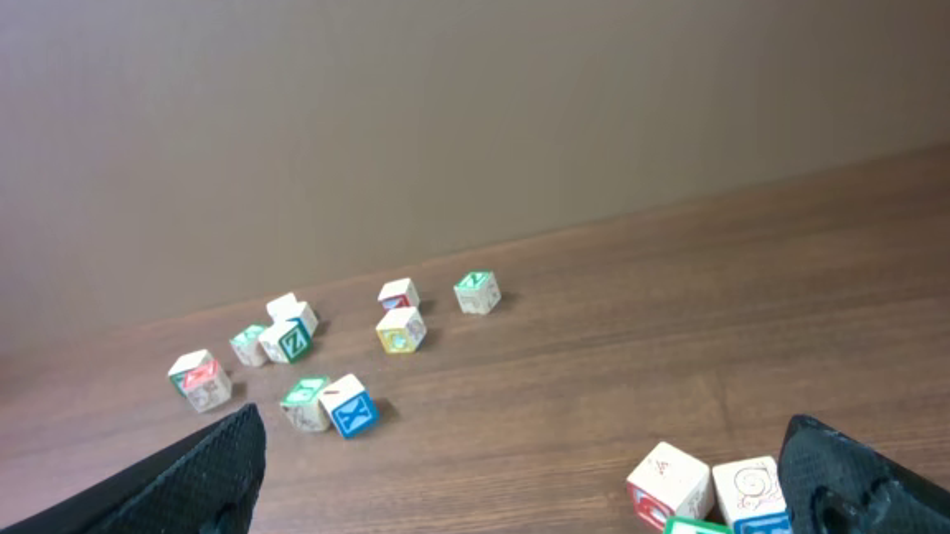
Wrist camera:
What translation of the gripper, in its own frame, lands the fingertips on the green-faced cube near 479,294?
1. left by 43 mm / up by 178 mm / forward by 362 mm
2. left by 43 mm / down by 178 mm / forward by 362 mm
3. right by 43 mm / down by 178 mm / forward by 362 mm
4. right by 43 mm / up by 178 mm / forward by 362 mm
2
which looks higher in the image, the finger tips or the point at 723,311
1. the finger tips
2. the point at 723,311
2
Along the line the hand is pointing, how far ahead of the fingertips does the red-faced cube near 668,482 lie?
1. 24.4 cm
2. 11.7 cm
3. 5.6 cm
2
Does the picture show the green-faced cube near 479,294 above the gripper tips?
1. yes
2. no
1
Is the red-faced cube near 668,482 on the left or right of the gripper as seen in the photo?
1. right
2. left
1
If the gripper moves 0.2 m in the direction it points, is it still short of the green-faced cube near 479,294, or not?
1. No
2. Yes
2
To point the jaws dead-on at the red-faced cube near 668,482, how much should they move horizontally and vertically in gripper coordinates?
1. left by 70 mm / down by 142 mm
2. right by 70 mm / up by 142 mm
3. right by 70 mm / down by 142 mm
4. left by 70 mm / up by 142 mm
3
